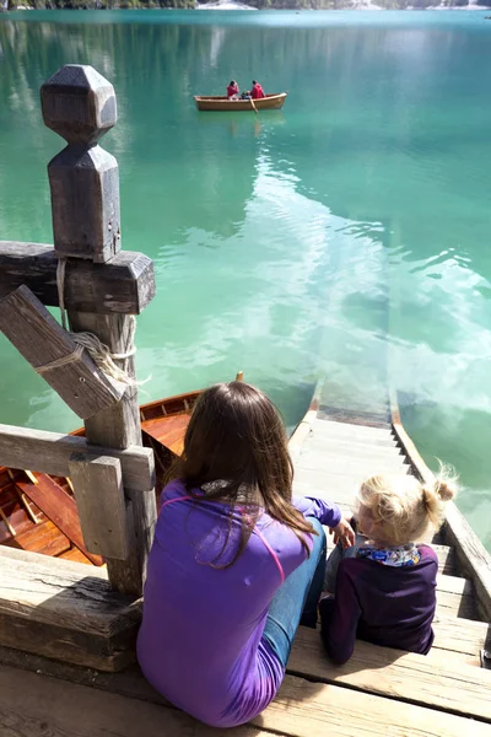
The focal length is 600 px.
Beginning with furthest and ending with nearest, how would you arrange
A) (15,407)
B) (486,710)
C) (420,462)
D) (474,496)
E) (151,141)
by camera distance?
(151,141) → (15,407) → (474,496) → (420,462) → (486,710)

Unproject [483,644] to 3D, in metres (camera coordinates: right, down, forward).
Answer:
(1.00, 1.16, 2.51)

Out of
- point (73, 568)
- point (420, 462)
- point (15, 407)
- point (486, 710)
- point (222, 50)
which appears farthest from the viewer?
point (222, 50)

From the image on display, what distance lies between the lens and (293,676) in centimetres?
203

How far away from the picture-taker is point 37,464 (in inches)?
78.7

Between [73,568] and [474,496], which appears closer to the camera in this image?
[73,568]

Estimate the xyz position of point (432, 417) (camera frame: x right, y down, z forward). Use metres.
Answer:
(2.38, 0.62, 7.58)

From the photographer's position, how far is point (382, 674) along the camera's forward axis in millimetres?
2039

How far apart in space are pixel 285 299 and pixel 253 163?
1053 cm

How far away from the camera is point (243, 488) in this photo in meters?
1.58

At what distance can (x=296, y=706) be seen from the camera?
6.27 ft

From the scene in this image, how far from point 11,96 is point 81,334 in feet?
112

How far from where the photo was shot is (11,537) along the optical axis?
14.2 feet

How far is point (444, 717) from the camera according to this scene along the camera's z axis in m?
1.88

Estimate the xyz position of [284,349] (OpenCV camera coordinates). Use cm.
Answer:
(61, -30, 945)

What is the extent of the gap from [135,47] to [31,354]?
64134 mm

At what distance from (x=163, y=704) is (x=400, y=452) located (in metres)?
3.94

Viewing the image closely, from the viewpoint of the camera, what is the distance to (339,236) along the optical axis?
566 inches

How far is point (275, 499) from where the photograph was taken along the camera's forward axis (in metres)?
1.61

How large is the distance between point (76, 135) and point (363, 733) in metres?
1.89

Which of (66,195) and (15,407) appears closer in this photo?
(66,195)

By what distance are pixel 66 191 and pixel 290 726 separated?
1.71 metres

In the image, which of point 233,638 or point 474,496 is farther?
point 474,496
